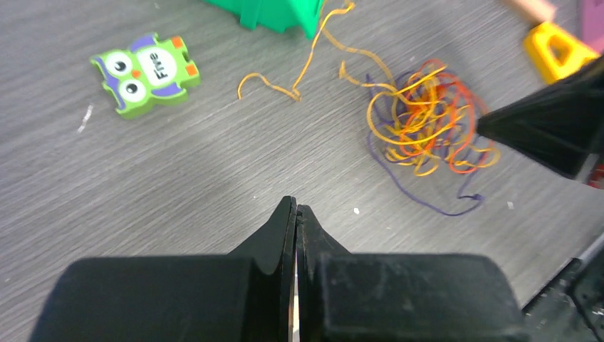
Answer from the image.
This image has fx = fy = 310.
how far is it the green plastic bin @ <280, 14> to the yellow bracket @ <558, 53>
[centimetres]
36.1

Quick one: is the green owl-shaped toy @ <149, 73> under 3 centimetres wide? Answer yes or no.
no

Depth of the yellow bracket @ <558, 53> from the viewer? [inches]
15.0

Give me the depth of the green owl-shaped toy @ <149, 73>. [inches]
9.4

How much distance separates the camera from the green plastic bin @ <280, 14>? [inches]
10.2

